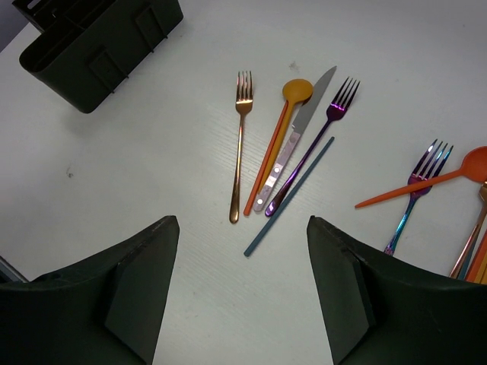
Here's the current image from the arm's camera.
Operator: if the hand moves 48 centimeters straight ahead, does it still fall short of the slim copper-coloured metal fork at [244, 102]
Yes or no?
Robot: No.
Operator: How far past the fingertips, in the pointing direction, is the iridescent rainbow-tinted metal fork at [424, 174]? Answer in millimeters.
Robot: Estimated 157 millimeters.
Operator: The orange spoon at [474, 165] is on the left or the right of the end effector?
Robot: For the orange spoon at [474, 165], it's right.
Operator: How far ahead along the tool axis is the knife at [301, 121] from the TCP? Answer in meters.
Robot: The knife at [301, 121] is 0.240 meters ahead.
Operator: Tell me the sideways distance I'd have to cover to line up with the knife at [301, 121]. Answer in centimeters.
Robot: 7.9 centimeters to the right, approximately.
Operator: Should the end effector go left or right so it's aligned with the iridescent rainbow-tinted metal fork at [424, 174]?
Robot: Hmm, right.
